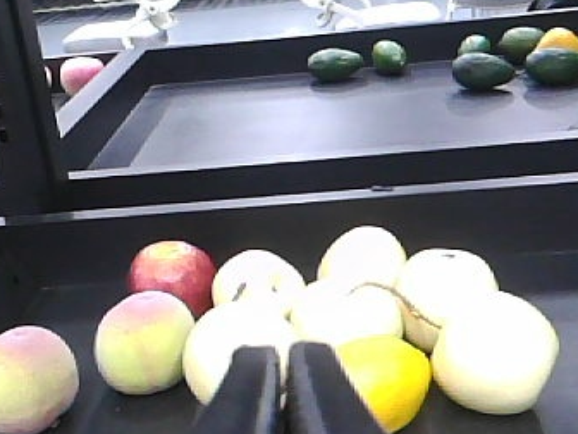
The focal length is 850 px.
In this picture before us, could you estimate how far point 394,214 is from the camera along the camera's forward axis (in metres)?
0.799

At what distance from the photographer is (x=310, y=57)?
1.489m

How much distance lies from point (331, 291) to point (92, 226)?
288 millimetres

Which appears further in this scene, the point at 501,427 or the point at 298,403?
the point at 501,427

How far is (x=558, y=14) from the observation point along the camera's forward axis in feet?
4.949

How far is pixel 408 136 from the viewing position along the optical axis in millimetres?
1163

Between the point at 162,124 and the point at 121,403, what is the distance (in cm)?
76.0

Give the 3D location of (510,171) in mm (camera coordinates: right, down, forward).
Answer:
(230, -48, 894)

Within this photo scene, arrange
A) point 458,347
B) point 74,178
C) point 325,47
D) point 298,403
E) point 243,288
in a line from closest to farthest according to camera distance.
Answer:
1. point 298,403
2. point 458,347
3. point 243,288
4. point 74,178
5. point 325,47

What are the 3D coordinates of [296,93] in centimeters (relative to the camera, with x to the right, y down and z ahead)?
(1.2, -20.9, 144.1)

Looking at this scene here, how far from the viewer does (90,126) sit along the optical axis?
1.189m

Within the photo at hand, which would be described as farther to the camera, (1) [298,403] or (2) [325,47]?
(2) [325,47]

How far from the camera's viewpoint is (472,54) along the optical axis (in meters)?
1.351

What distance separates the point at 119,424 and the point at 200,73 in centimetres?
105.0

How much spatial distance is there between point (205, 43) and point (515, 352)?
1141mm

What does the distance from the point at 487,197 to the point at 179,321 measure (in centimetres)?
31.5

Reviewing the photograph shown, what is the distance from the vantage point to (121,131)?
4.331 ft

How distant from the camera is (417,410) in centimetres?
57.6

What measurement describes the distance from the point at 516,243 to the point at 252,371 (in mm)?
733

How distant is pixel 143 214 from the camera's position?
0.813 metres

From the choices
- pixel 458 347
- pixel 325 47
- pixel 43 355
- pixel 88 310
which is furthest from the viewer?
pixel 325 47

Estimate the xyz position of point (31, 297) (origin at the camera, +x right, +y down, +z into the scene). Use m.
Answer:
(-0.251, 0.078, 0.831)
